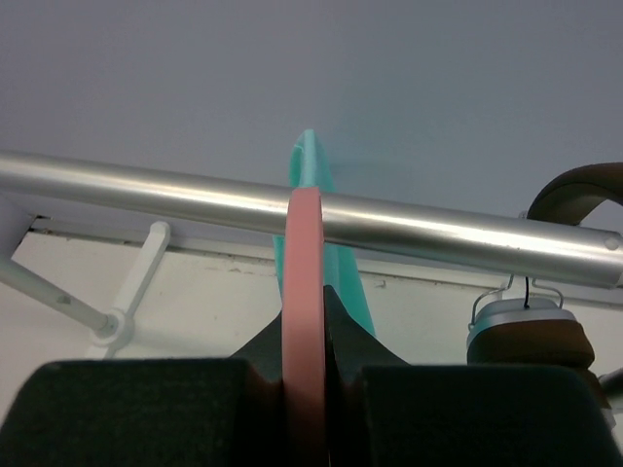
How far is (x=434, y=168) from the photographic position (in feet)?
1.34

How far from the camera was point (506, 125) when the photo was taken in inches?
13.50

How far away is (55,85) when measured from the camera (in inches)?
16.47

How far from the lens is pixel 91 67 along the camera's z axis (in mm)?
385

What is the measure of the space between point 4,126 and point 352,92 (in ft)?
1.58

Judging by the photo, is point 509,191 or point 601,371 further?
point 601,371

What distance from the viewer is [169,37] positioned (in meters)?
0.34

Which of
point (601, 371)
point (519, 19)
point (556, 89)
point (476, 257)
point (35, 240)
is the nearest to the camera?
point (476, 257)

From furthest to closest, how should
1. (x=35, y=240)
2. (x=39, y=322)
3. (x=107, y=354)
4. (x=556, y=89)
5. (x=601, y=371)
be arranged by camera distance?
(x=35, y=240)
(x=39, y=322)
(x=107, y=354)
(x=601, y=371)
(x=556, y=89)

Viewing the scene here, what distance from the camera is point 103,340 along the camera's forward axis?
0.55 m

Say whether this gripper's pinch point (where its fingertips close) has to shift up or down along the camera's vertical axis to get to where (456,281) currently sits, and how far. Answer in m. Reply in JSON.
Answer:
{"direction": "down", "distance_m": 0.045}

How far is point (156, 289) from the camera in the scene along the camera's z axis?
0.62 meters

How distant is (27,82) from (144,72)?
160 millimetres

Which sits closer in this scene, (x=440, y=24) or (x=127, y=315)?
(x=440, y=24)

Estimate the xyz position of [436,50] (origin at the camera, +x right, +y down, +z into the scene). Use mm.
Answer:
(92, -148, 297)

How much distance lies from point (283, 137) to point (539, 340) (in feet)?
1.00

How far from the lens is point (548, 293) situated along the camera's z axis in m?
0.27

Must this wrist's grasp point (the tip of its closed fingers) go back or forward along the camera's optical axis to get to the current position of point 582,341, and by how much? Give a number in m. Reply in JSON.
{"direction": "forward", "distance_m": 0.086}

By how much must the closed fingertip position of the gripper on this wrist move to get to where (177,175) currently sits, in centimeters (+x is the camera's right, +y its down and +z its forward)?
(-5.7, -4.4, 0.8)

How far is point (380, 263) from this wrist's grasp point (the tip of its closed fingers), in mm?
455

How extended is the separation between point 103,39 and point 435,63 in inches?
11.85

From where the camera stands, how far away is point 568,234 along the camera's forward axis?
128 mm

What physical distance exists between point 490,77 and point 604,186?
0.20m

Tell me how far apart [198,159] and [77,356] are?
36.1cm

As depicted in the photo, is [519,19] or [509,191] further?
[509,191]

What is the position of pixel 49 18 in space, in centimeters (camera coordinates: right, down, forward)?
(-24.6, -20.1, 34.4)

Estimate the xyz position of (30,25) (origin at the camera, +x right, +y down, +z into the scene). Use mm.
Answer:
(-270, -200, 355)
